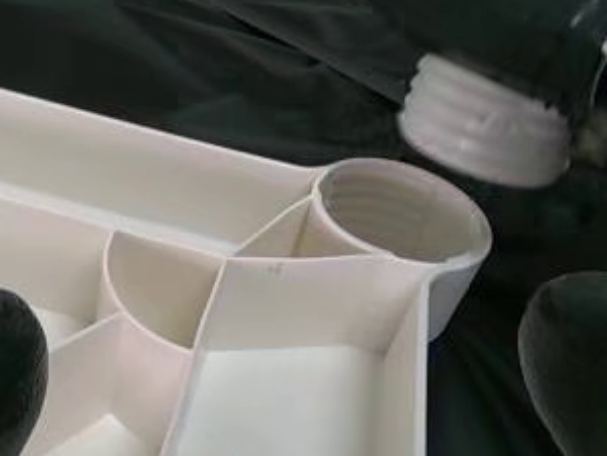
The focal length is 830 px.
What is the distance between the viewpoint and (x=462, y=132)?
0.666ft

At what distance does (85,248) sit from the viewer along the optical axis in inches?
7.60

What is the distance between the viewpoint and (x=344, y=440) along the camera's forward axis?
18.6 cm

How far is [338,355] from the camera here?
0.667 ft

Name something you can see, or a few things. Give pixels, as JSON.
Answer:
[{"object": "empty round socket", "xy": [397, 209]}]

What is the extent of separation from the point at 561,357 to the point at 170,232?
0.130 m

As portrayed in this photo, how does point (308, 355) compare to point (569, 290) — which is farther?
point (308, 355)

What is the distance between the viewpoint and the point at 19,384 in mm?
88

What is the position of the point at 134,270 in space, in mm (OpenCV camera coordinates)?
(-40, 10, 194)

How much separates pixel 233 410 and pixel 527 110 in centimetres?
9.6

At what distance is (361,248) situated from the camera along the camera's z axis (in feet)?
0.642

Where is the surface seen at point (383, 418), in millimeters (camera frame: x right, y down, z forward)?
(18, 44, 190)

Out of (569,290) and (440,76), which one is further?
(440,76)

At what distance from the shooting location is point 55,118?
7.85 inches

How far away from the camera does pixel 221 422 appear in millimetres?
181

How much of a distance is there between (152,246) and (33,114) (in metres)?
0.046

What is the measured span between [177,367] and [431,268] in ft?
0.212
